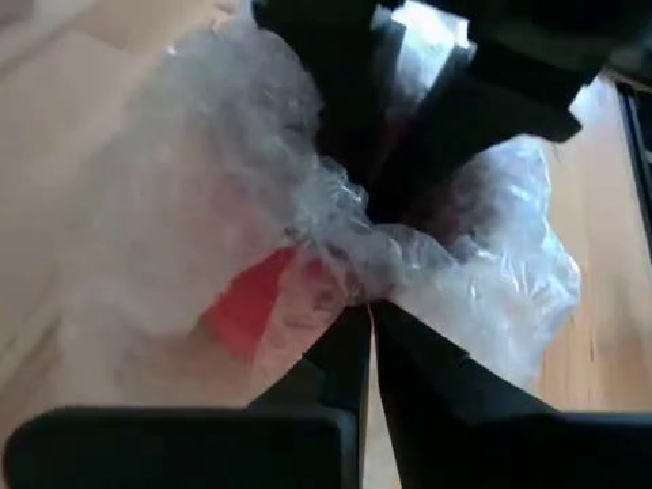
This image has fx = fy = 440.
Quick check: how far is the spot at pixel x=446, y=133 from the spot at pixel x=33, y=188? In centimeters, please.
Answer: Approximately 18.6 centimeters.
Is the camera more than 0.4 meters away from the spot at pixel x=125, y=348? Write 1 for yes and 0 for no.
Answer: 0
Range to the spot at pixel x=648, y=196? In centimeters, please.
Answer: That's 36.6 centimeters.
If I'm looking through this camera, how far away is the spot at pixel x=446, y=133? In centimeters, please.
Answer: I'd estimate 11.4 centimeters.
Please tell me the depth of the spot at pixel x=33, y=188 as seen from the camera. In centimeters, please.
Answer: 19.9 centimeters, roughly.
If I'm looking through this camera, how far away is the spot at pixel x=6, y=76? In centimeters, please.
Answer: That's 22.7 centimeters.
